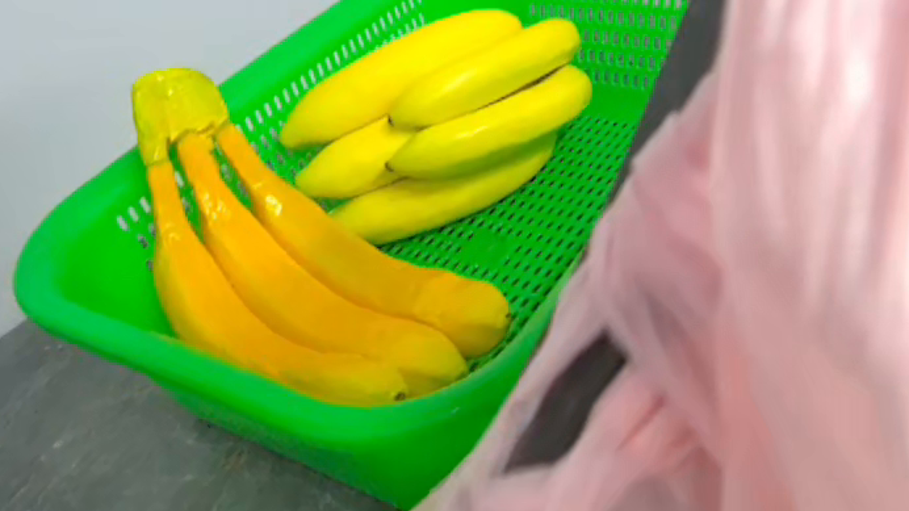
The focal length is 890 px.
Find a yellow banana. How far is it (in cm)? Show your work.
Pixel: (351, 96)
Endpoints: (280, 136), (508, 13)
Size in the image = sqrt((508 - 280)**2 + (136 - 13)**2) = 259 px
True size ~ 14.2 cm
Depth = focal length * true size / size in the image = 890 * 14.2 / 259 = 48.8 cm
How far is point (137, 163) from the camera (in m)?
0.43
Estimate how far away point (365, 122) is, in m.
0.48
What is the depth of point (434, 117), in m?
0.47
